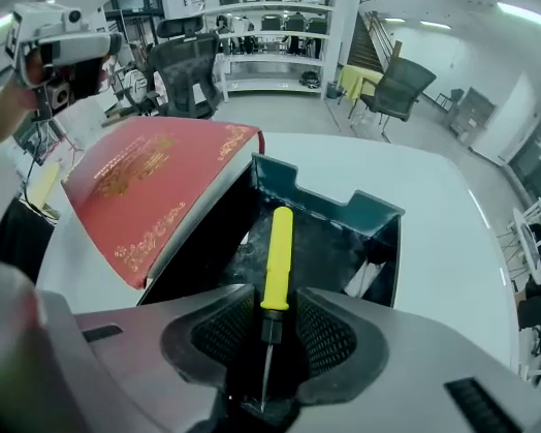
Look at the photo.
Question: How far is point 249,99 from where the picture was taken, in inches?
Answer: 82.9 inches.

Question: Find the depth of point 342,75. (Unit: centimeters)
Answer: Looks like 172.5 centimeters.

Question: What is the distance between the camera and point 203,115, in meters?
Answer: The depth is 1.195 meters.

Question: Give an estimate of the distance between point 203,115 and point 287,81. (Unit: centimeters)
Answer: About 199.3 centimeters apart.

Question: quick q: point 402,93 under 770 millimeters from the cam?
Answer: No

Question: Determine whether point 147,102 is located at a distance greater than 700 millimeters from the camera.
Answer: Yes

